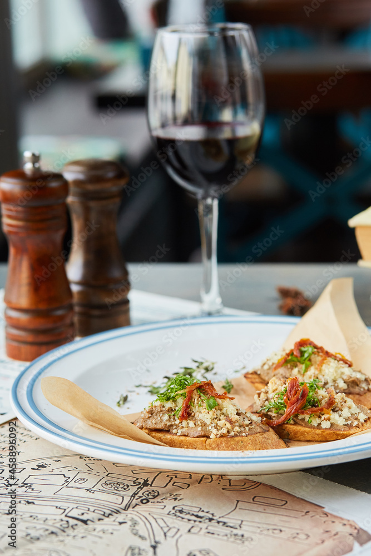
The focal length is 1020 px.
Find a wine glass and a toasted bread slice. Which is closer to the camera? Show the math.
Wine glass: at (206, 121), depth: about 80.3 cm
Toasted bread slice: at (223, 442), depth: about 57.8 cm
Comparison: 57.8 < 80.3
Closer to the camera: toasted bread slice
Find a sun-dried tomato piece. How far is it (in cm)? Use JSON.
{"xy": [316, 347], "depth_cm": 67.0}
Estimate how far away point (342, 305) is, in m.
0.741
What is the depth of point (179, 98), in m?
0.798
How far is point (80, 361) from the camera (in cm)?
70.6
